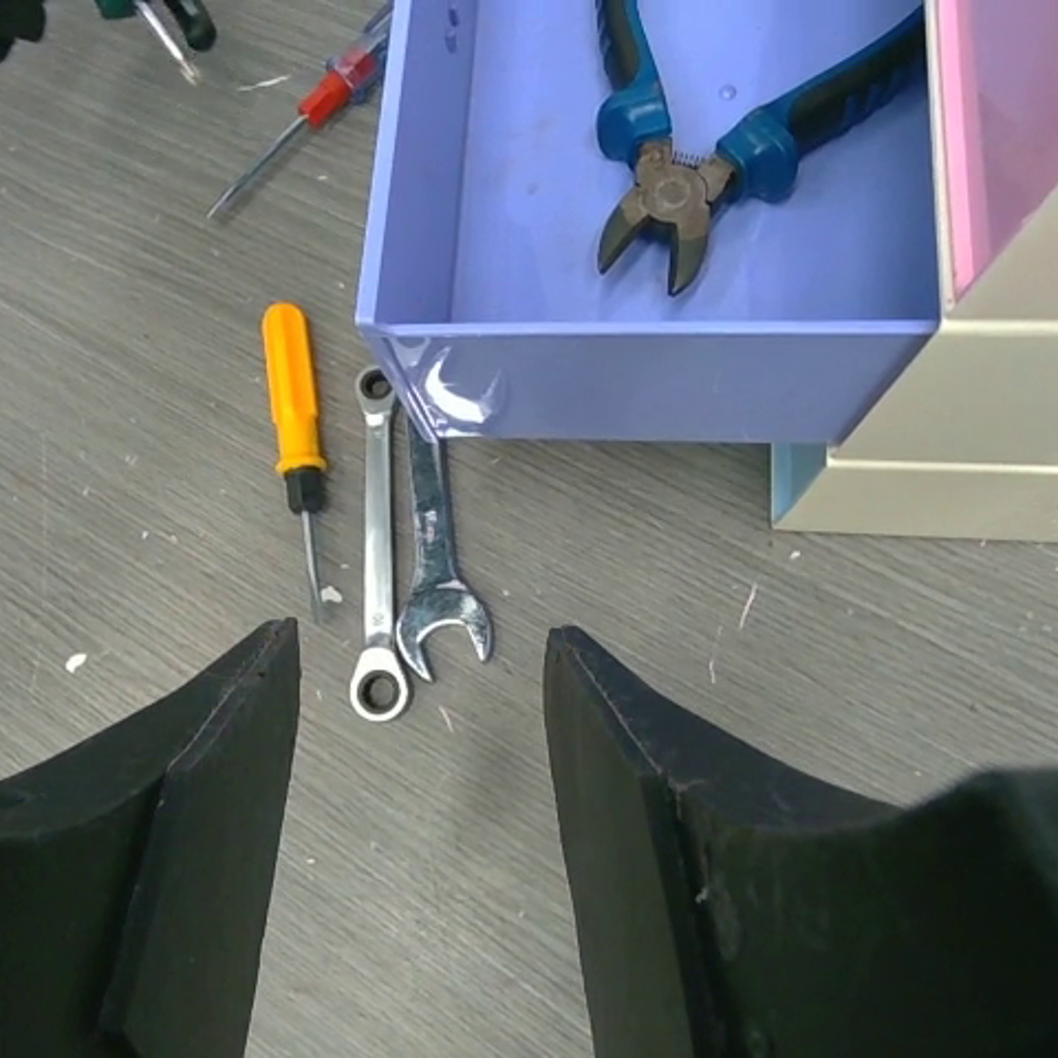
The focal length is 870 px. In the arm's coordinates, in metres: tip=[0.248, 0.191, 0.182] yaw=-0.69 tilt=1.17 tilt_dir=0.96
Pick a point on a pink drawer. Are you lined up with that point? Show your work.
Pink drawer: pixel (1039, 111)
Spot straight below the gripper: (508, 721)
Gap right in the image ~ 0.098 m
Gap up in the image ~ 0.070 m
Image right, in the arm's axes = (cos(yaw), sin(yaw)) = (cos(-0.69), sin(-0.69)) = (0.771, -0.637)
Image up, in the arm's axes = (-sin(yaw), cos(yaw)) = (0.637, 0.771)
Move = gap right * image right + gap up * image up = 0.098 * (0.771, -0.637) + 0.070 * (0.637, 0.771) = (0.120, -0.008) m
New position = tip + move = (0.248, 0.191) + (0.120, -0.008) = (0.368, 0.183) m
Length of the move = sqrt(0.120**2 + (-0.008)**2) = 0.120 m
Lined up (within 0.02 m)? 0.120 >= 0.02, so no
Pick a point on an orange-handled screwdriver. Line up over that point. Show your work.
Orange-handled screwdriver: pixel (289, 397)
Spot straight below the gripper: (508, 721)
Gap right in the image ~ -0.080 m
Gap up in the image ~ 0.123 m
Image right, in the arm's axes = (cos(yaw), sin(yaw)) = (cos(-0.69), sin(-0.69)) = (0.771, -0.637)
Image up, in the arm's axes = (-sin(yaw), cos(yaw)) = (0.637, 0.771)
Move = gap right * image right + gap up * image up = -0.080 * (0.771, -0.637) + 0.123 * (0.637, 0.771) = (0.017, 0.146) m
New position = tip + move = (0.248, 0.191) + (0.017, 0.146) = (0.265, 0.337) m
Length of the move = sqrt(0.017**2 + 0.146**2) = 0.147 m
Lined up to begin with (within 0.02 m)? 0.147 >= 0.02, so no
